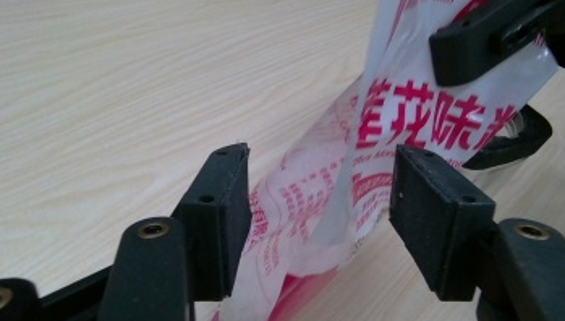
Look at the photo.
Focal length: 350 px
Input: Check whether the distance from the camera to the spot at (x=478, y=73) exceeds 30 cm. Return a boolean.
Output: false
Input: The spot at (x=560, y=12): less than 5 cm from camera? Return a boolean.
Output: false
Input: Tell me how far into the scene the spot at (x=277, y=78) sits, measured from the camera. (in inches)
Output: 13.6 in
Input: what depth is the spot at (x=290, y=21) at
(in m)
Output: 0.436 m
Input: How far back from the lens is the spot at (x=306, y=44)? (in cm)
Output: 40.1 cm
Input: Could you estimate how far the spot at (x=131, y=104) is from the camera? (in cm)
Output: 29.3 cm
